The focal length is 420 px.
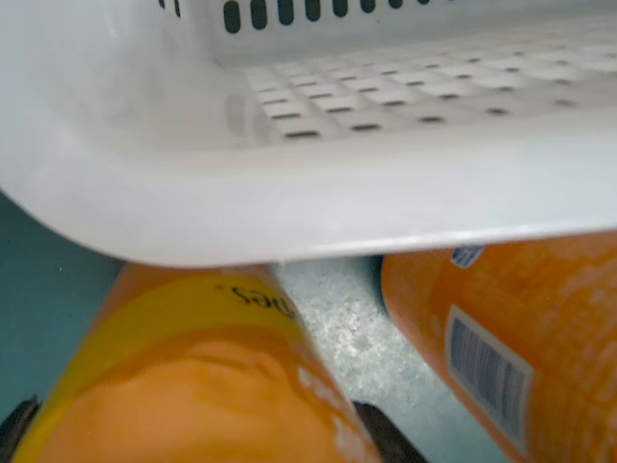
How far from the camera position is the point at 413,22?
0.510 ft

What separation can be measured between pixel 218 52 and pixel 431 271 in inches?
3.74

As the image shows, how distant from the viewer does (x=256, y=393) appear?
0.212 feet

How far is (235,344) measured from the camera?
0.069 meters

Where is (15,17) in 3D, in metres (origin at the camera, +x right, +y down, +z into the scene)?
(-0.039, -0.027, 0.047)

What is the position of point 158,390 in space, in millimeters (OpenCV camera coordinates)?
(-22, 22, 60)

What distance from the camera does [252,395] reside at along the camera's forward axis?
64 mm

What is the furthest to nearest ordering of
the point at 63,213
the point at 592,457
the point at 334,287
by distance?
the point at 334,287, the point at 592,457, the point at 63,213

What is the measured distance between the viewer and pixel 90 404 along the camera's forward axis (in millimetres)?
58

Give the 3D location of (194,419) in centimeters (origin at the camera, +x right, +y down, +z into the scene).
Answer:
(-1.6, 2.5, 5.9)

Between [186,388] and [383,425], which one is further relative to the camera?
[383,425]

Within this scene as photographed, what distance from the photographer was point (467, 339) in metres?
0.119

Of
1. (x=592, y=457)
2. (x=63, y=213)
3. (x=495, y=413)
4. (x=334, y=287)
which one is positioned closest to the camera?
(x=63, y=213)

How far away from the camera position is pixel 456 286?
0.413 feet

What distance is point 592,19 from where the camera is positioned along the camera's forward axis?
0.161m

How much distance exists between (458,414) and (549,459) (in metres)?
0.108

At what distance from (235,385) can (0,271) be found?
13.7 cm

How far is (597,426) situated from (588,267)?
28 millimetres

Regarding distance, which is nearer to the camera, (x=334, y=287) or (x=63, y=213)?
(x=63, y=213)

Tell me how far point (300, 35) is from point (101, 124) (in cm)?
10.9

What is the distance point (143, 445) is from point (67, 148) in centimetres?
3.9

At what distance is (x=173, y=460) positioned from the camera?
5.6cm
